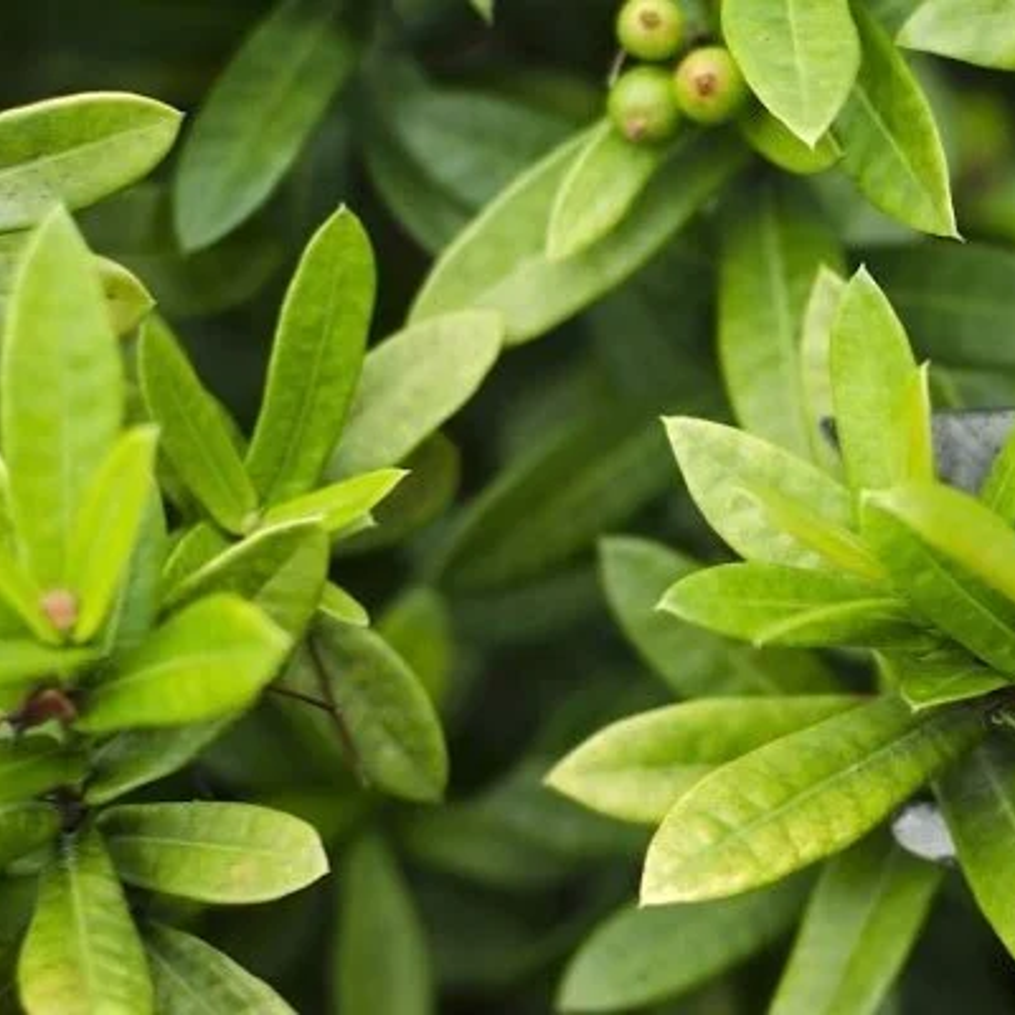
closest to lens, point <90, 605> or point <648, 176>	Point <90, 605>
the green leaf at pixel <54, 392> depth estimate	15 inches
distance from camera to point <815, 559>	17 inches
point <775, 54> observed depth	17 inches
